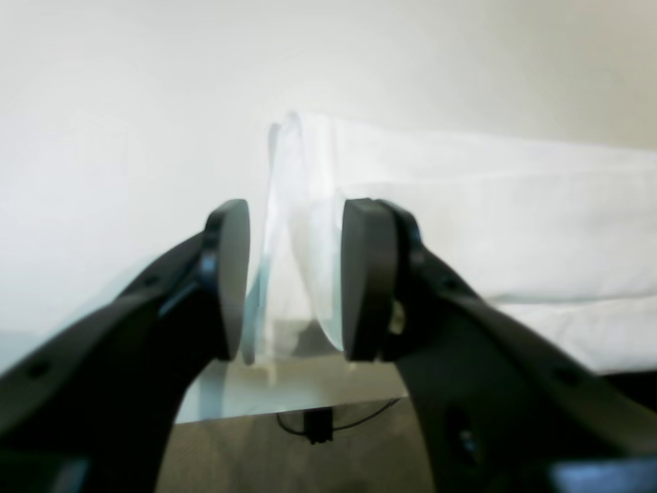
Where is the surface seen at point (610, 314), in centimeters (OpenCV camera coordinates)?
(18.3, 4.4, 24.8)

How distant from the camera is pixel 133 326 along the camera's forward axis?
0.229 ft

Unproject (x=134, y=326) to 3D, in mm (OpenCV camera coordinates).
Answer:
(-38, 15, 70)

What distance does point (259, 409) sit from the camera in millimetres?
183

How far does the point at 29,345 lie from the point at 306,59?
0.189 meters

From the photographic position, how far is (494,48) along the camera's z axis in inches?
9.29

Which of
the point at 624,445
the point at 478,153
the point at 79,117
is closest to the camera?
the point at 624,445

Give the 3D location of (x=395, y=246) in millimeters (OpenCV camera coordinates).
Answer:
(15, 0, 87)

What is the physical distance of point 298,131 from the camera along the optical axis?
194mm

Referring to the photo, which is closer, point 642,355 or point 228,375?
point 228,375

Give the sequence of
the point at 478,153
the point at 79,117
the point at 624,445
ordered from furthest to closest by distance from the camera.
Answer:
the point at 478,153, the point at 79,117, the point at 624,445

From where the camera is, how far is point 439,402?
82 millimetres

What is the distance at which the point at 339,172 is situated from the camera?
0.199 m

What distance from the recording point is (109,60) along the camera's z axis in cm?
16.3

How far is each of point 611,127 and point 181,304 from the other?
12.47 inches

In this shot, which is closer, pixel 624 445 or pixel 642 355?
pixel 624 445

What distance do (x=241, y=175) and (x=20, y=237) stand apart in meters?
0.100

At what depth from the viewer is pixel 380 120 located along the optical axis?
21.0cm

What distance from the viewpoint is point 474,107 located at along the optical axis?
23.1 centimetres

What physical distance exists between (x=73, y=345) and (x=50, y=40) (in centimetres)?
16.2

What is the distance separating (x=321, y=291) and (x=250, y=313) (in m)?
0.038

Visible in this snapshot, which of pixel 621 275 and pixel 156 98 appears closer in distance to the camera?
pixel 156 98

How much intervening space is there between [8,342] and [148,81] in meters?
0.131
